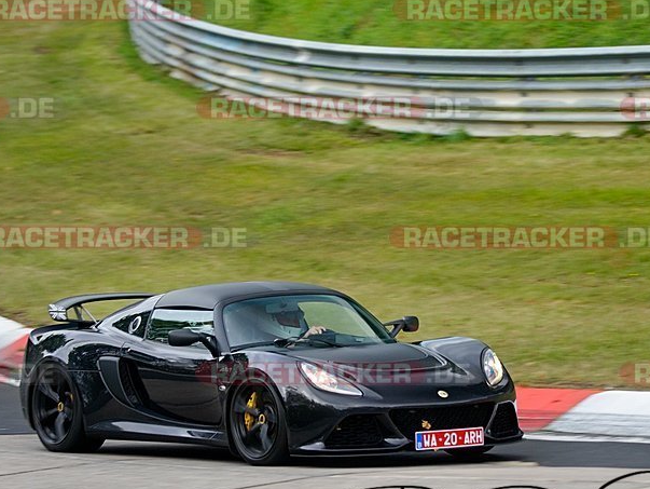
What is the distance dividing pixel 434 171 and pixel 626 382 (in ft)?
48.0

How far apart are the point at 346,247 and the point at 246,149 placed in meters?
9.44

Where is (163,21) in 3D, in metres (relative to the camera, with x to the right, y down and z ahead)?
(-2.82, -3.90, 49.88)

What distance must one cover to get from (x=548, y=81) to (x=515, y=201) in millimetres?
4586

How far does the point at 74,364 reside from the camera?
20.0 m

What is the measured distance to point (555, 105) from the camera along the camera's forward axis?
37.5m

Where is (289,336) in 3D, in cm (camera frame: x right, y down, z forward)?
(-23, 59, 1842)

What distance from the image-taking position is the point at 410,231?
1265 inches

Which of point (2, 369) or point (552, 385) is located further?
point (2, 369)

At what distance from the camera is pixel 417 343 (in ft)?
62.7

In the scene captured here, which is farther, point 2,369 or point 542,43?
point 542,43

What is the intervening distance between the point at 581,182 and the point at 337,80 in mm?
8378

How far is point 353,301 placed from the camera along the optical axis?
1978cm

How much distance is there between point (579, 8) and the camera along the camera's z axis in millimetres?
42830

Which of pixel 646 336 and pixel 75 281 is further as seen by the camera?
pixel 75 281

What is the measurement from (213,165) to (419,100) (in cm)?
302

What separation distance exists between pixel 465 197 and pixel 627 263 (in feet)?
19.7

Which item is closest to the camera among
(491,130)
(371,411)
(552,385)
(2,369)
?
(371,411)

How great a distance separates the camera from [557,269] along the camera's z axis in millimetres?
28602

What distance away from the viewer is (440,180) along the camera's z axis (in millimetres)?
35503

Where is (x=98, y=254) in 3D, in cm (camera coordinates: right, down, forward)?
(-271, 12, 3420)

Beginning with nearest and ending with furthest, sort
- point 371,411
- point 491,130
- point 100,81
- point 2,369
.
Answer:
1. point 371,411
2. point 2,369
3. point 491,130
4. point 100,81

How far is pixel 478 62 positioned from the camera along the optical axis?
3826 centimetres
